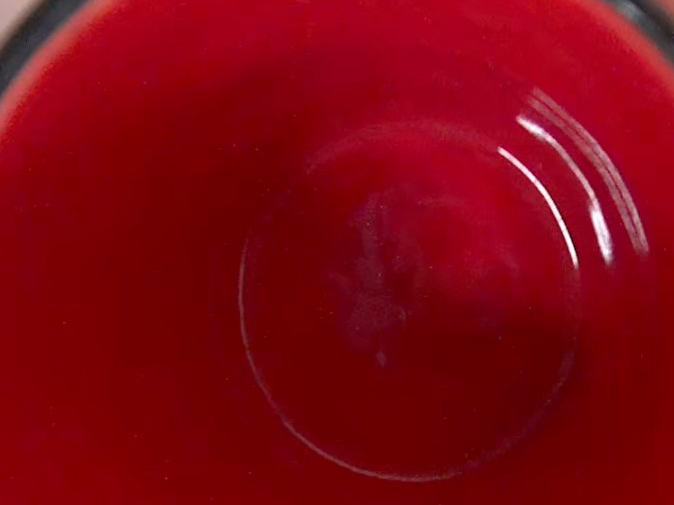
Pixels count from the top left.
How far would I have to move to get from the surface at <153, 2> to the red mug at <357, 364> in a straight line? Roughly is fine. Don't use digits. nine centimetres
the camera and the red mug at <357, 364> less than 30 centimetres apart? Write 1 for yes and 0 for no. 1
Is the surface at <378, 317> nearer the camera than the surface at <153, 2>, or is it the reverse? the surface at <153, 2>
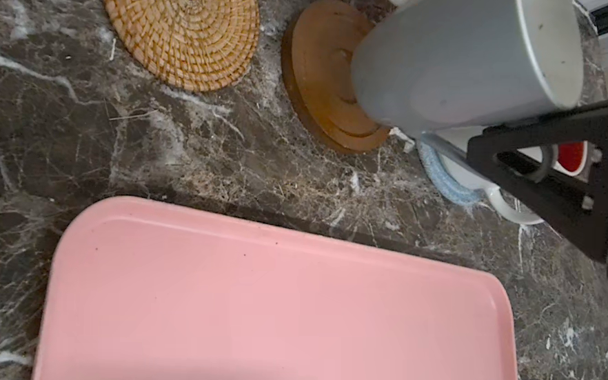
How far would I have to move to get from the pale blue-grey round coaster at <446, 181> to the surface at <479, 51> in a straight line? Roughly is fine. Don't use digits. twenty centimetres
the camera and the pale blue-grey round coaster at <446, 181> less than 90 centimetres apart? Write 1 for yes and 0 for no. 1
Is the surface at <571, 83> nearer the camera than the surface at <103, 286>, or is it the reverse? the surface at <103, 286>
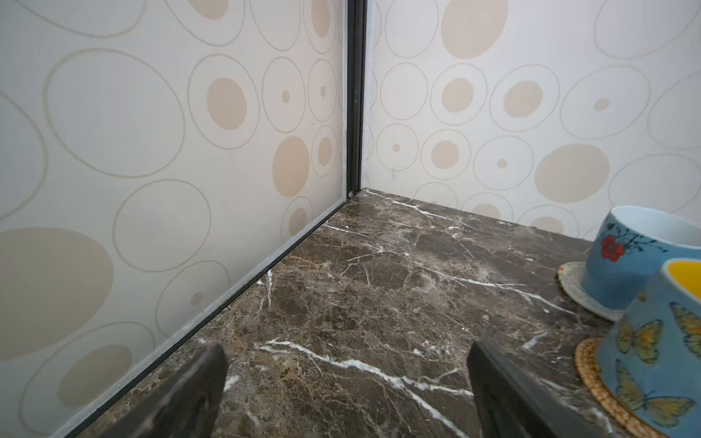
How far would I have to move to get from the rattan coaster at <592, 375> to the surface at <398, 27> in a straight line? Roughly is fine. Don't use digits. fifty-eight centimetres
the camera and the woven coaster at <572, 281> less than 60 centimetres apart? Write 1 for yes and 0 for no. 1
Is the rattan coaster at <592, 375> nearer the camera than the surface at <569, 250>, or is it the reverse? the rattan coaster at <592, 375>
